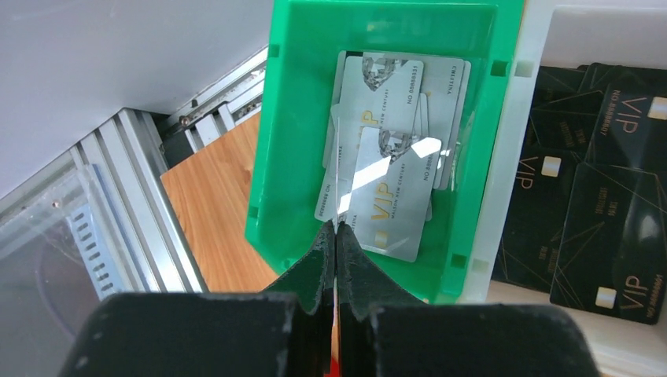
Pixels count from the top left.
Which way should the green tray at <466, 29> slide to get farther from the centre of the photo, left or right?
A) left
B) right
B
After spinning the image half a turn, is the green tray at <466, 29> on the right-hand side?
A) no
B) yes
A
